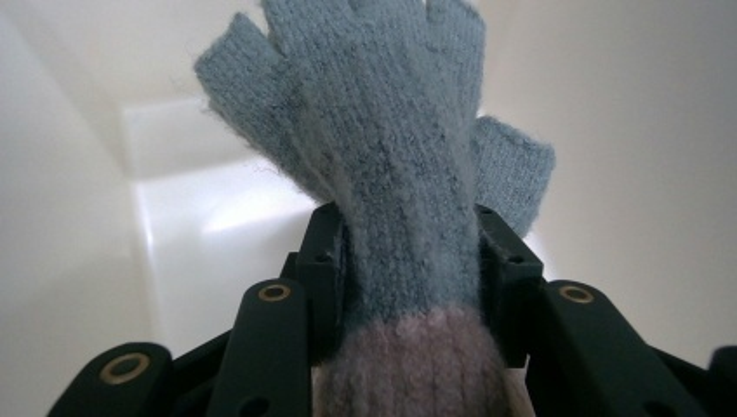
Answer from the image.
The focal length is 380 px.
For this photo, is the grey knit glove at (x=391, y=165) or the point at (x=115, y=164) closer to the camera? The grey knit glove at (x=391, y=165)
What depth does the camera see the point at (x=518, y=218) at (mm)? 120 millimetres
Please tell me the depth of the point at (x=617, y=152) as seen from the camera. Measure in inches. 9.9 inches
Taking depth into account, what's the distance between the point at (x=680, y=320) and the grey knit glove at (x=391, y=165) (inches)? 9.2 inches
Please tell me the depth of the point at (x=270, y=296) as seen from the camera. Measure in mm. 72 millimetres
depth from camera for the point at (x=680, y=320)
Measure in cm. 22.0 centimetres
